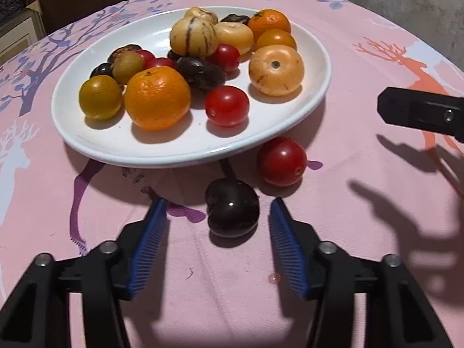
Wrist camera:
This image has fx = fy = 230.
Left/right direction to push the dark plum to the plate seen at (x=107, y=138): left.
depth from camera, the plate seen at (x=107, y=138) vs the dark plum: farther
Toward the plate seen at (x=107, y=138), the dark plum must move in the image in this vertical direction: up.
